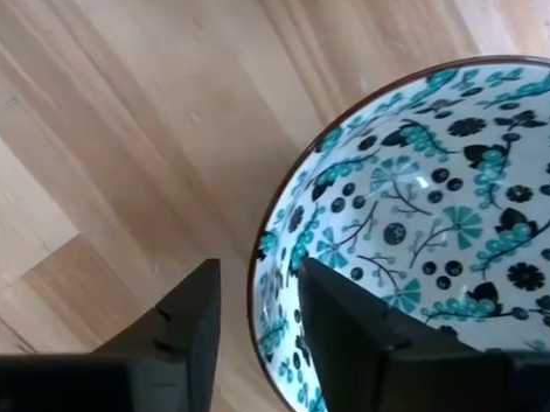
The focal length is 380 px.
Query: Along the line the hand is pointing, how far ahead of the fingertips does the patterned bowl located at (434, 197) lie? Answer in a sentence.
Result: The patterned bowl located at (434, 197) lies ahead of the gripper tips, along the gripper axis, by 3.5 centimetres.
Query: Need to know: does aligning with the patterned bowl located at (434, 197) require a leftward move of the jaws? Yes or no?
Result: No.
